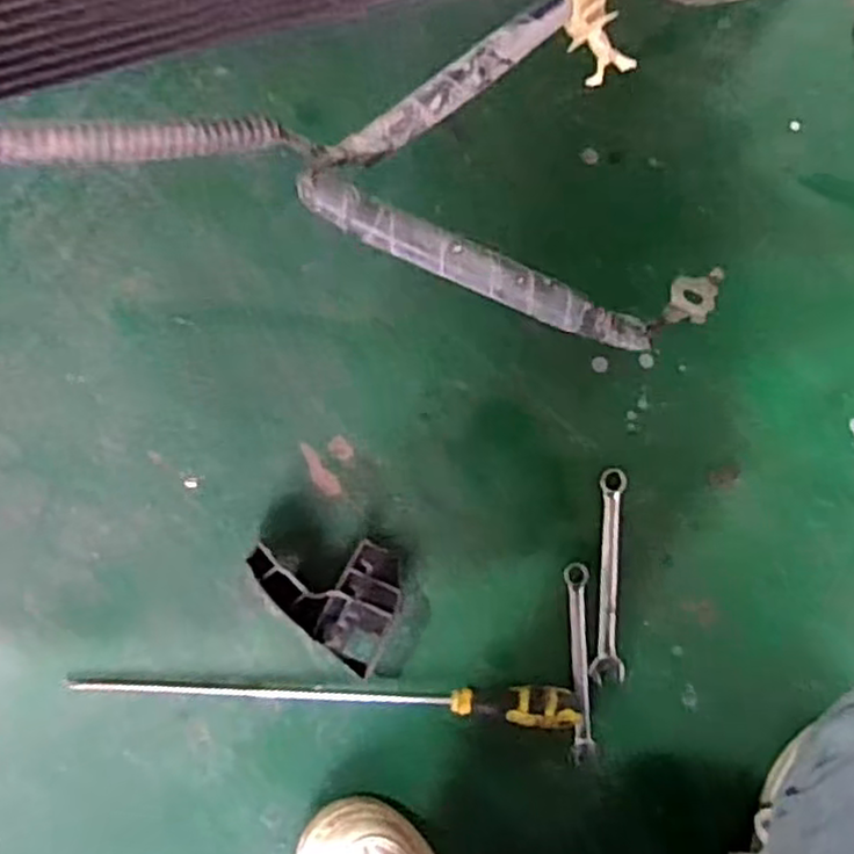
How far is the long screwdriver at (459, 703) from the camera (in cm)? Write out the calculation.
Opposite edges: (73, 677), (583, 720)
True size across the view ~ 40.0 cm
Size in pixels = sqrt((583 - 73)**2 + (720 - 677)**2) = 512 px
Focal length ~ 840 px
Distance = focal length * true size / size in pixels = 840 * 40.0 / 512 = 65.6 cm
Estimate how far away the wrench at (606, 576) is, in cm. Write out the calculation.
Opposite edges: (610, 468), (607, 678)
True size across the view ~ 17.8 cm
Size in pixels = sqrt((610 - 607)**2 + (678 - 468)**2) = 210 px
Distance = focal length * true size / size in pixels = 840 * 17.8 / 210 = 71.2 cm
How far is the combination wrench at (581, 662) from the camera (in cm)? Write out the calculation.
Opposite edges: (576, 562), (582, 762)
True size across the view ~ 16.7 cm
Size in pixels = sqrt((582 - 576)**2 + (762 - 562)**2) = 200 px
Distance = focal length * true size / size in pixels = 840 * 16.7 / 200 = 70.1 cm
